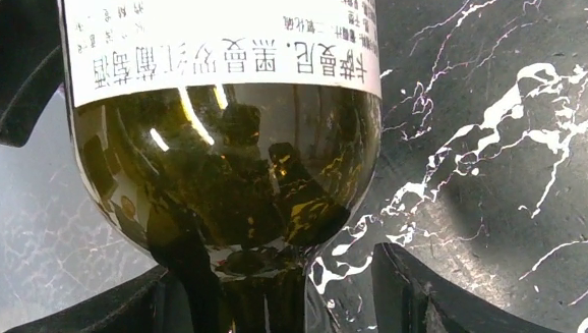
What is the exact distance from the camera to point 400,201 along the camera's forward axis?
30.0 centimetres

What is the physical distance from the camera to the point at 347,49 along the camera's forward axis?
3.65 inches

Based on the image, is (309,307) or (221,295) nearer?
(221,295)

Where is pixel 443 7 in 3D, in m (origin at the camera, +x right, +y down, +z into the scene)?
(0.097, -0.102, 0.288)

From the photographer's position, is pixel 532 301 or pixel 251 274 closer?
pixel 251 274

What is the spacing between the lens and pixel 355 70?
0.311 feet

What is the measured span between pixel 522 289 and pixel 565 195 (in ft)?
0.205

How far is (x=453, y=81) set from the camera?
28.4cm

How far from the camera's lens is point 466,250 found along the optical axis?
27.6cm

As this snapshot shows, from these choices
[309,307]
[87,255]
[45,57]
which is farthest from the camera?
[87,255]

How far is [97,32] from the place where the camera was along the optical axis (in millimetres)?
89

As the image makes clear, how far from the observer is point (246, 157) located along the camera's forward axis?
0.281ft

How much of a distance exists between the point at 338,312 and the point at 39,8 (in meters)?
0.265

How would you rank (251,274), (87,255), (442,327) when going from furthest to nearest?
1. (87,255)
2. (251,274)
3. (442,327)

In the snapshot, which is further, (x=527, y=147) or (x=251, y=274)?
(x=527, y=147)

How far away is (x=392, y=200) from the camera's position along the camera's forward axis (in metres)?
0.303

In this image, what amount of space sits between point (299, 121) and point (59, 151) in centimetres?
49.9

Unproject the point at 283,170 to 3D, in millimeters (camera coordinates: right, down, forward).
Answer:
(-2, 1, 88)

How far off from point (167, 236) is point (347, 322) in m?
0.256

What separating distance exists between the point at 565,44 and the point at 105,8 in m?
0.256

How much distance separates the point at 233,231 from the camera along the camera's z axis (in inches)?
3.58

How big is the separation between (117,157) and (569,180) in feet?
0.822

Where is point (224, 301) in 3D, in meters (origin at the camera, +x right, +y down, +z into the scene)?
(-0.016, 0.031, 0.099)
